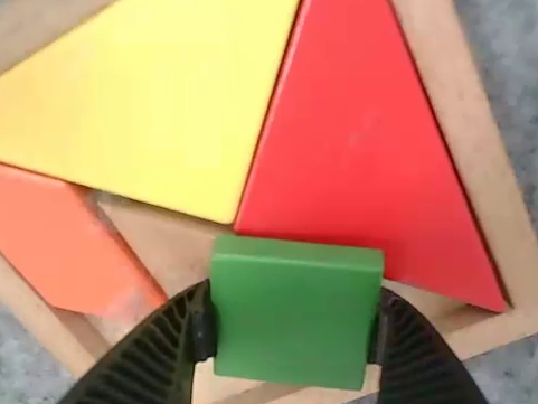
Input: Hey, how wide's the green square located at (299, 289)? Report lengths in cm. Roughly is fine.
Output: About 3cm, judging by the image.
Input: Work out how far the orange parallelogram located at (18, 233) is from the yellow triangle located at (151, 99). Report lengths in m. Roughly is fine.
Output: They're about 0.05m apart.
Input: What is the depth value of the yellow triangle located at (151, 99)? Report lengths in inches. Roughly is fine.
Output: Roughly 4in.
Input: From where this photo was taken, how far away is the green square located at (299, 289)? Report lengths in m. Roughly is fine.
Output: The depth is 0.11m.
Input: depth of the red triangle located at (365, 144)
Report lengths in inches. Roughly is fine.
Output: Around 4in.
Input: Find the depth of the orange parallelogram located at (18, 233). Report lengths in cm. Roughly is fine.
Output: 12cm from the camera.
